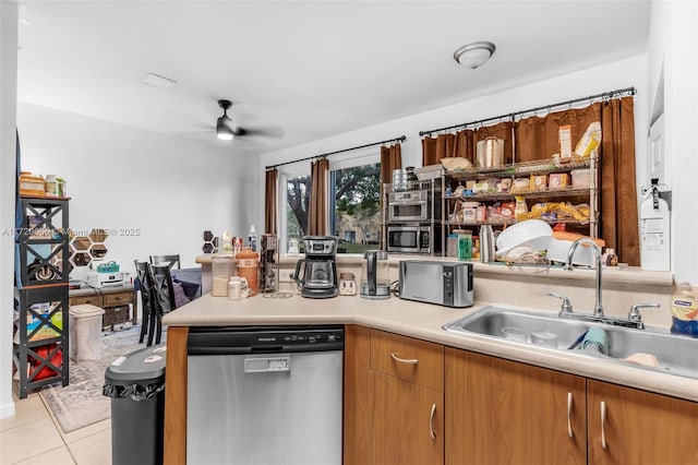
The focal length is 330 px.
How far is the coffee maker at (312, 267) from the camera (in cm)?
181.4
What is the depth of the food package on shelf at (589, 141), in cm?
261.7
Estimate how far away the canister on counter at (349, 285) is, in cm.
186.7
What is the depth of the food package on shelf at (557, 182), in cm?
276.2
